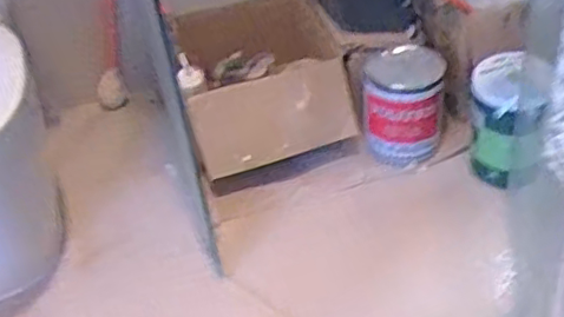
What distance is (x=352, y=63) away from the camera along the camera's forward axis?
57.83 inches

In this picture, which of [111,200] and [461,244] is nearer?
[461,244]

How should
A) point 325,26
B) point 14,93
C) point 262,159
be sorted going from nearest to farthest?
point 14,93 < point 262,159 < point 325,26

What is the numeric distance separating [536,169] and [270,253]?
1.728 feet

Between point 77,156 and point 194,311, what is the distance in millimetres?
493

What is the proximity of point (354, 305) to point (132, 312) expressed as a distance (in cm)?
40.5

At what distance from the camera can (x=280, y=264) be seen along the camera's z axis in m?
1.345

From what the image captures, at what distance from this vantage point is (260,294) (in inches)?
51.55

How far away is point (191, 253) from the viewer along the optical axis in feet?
4.611

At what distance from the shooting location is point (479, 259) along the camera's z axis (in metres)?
1.285

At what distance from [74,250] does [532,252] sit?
859 millimetres

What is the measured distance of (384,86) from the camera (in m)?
1.413

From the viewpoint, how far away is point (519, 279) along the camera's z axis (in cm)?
122.4

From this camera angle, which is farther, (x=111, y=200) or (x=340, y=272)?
(x=111, y=200)

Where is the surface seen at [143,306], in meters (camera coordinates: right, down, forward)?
(-0.254, 0.273, 1.322)

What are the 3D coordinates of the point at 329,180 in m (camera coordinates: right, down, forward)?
(0.099, 0.047, 1.479)

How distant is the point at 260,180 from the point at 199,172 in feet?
0.424

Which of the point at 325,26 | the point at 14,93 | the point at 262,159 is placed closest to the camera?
the point at 14,93

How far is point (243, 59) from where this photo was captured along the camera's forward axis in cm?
175.1

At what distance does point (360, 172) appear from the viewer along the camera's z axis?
58.25 inches

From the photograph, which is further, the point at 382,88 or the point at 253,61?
the point at 253,61

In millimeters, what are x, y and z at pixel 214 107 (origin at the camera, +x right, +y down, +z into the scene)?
(-133, -100, 1422)

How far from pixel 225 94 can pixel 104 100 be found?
0.483 metres
